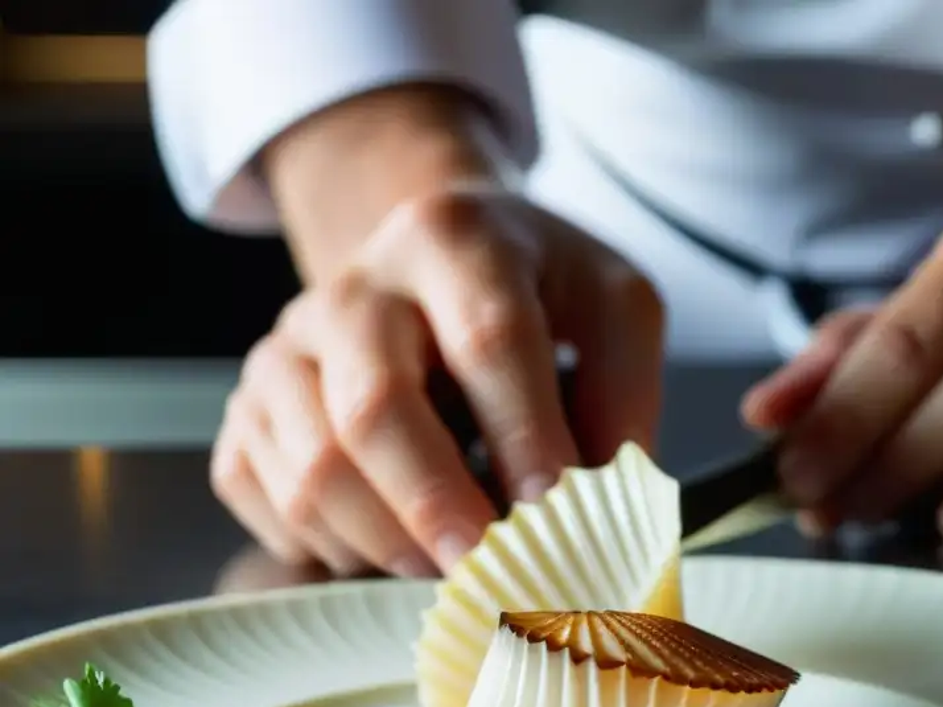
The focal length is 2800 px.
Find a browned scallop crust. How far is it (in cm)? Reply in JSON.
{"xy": [651, 649], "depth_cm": 52.1}
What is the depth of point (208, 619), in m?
0.617
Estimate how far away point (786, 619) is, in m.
0.663
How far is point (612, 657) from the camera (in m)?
0.521
